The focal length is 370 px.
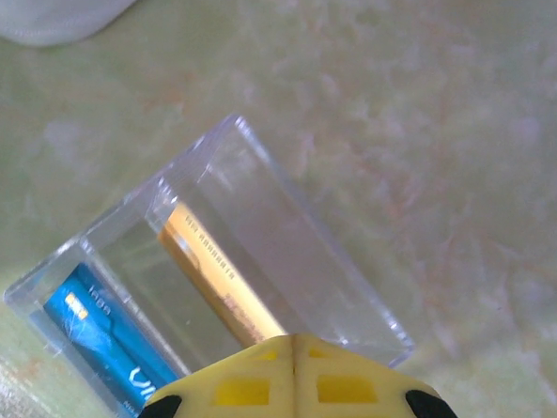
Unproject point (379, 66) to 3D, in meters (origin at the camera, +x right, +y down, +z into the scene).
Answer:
(0.055, -0.078, 0.199)

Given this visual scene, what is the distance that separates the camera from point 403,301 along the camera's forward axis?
192 mm

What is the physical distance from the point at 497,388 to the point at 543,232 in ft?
0.301

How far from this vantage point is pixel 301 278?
18.5 cm

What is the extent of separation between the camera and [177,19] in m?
0.185

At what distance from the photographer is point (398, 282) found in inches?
7.57

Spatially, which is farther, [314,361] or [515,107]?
[515,107]

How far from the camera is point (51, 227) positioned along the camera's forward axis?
171 mm

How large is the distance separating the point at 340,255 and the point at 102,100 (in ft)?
0.461

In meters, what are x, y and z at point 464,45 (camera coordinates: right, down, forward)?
(0.107, -0.094, 0.207)

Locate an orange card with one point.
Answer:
(213, 265)

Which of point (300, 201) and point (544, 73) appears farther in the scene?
point (544, 73)

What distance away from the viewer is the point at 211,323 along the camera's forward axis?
17.6cm

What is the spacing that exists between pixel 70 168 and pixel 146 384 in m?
0.104

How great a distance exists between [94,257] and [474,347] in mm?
193

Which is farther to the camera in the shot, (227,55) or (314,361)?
(227,55)

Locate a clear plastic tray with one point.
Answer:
(266,200)

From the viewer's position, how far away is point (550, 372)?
20.1 centimetres

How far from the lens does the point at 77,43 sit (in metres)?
0.178

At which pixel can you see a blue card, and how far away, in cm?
(100, 332), 14.3 cm
